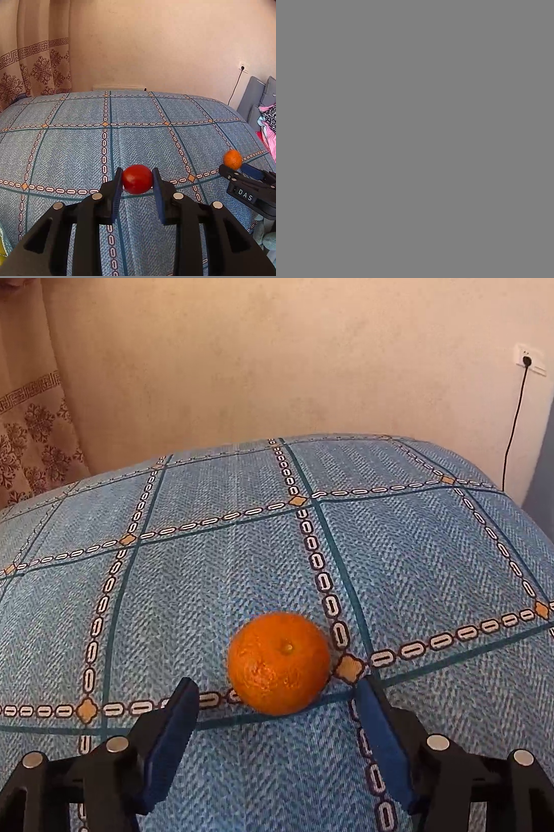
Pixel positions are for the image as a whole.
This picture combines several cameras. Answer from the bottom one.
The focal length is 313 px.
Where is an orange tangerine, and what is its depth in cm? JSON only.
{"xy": [279, 663], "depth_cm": 10.4}
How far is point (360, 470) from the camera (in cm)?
23.6
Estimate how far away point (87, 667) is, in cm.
13.8
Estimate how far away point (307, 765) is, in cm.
10.5
